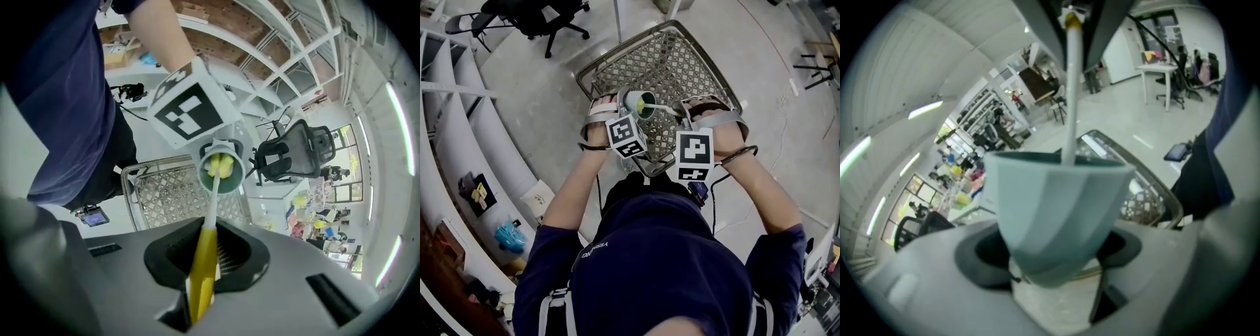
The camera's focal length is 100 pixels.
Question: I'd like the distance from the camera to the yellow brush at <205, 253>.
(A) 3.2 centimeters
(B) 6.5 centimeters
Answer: B

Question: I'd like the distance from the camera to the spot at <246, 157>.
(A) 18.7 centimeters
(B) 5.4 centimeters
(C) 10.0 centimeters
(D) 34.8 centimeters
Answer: A

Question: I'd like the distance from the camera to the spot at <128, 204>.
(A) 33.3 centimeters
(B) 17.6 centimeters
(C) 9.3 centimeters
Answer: A

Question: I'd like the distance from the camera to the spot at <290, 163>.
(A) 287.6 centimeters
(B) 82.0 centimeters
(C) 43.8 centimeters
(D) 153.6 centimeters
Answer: B

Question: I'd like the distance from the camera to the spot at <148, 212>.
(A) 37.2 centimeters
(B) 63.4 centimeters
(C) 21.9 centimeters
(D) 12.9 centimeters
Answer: A

